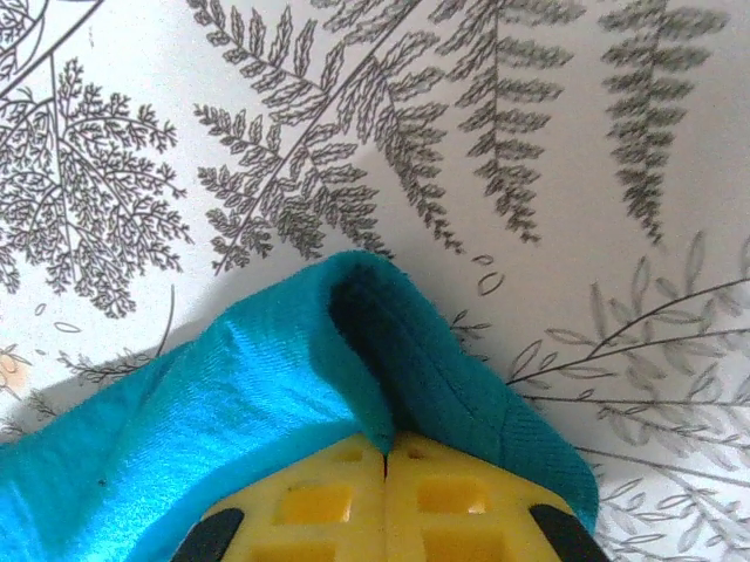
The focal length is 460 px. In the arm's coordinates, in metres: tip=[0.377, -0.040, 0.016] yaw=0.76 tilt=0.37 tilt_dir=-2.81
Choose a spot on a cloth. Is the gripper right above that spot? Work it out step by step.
Cloth: at (336, 351)
Where the gripper would land: (391, 441)
Offset right in the picture ~ -0.006 m
Offset up in the picture ~ 0.025 m
Picture right, in the arm's axes = (cos(yaw), sin(yaw)) = (cos(0.76), sin(0.76)) = (0.725, 0.689)
Picture up, in the arm's axes = (-sin(yaw), cos(yaw)) = (-0.689, 0.725)
Move = offset right * picture right + offset up * picture up = -0.006 * (0.725, 0.689) + 0.025 * (-0.689, 0.725) = (-0.022, 0.014) m
Target = tip + move = (0.377, -0.040) + (-0.022, 0.014) = (0.355, -0.026) m
Length of the move = sqrt((-0.022)**2 + 0.014**2) = 0.026 m
Lined up (within 0.02 m)? 0.026 >= 0.02, so no
